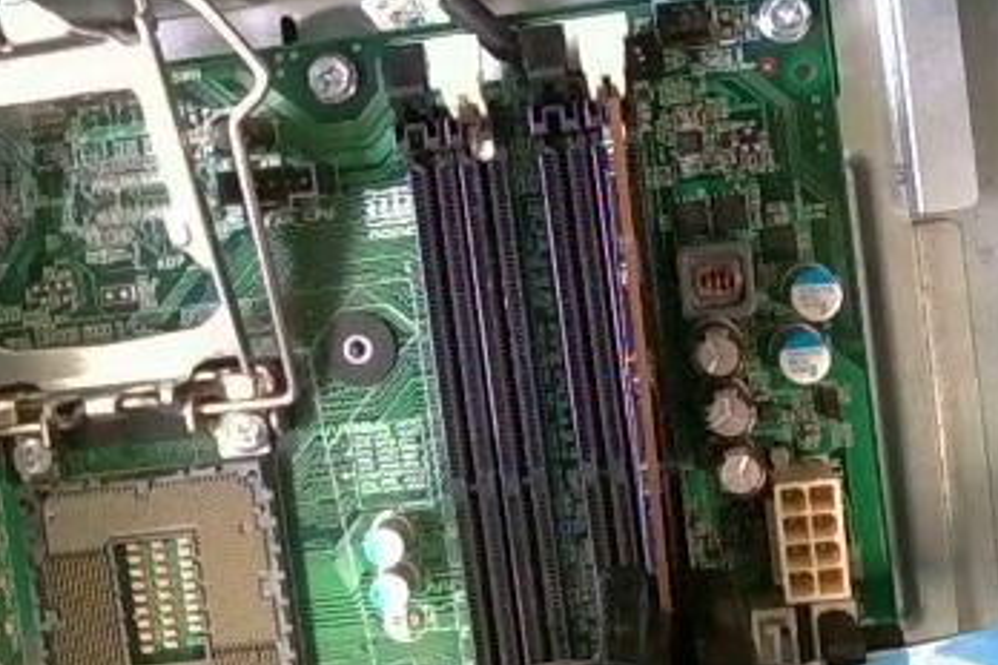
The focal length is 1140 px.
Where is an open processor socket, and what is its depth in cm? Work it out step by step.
Position in the image: (144, 591)
Opposite edges: (44, 613), (283, 587)
Span in pixels = sqrt((283 - 44)^2 + (613 - 587)^2) = 240 px
Actual span ≈ 4.1 cm
Distance from the camera = focal length * actual span / span in pixels = 1140 * 4.1 / 240 = 19.5 cm
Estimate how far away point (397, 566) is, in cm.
18.3
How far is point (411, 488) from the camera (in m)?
0.184
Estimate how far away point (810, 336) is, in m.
0.173
